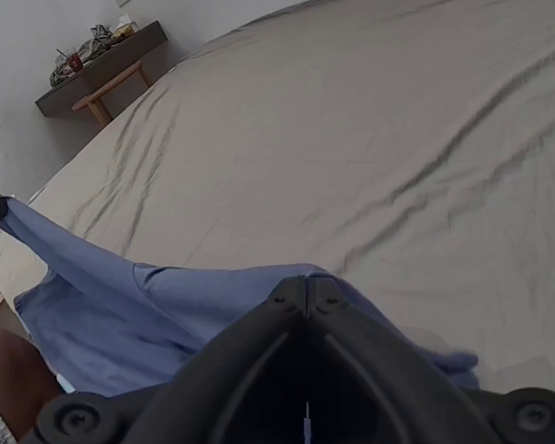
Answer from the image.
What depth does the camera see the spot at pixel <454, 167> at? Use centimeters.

33.9

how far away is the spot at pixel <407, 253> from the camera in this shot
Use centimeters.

30.3

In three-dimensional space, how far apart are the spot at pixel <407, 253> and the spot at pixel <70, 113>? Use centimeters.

255.9

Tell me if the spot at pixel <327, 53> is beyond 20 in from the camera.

yes

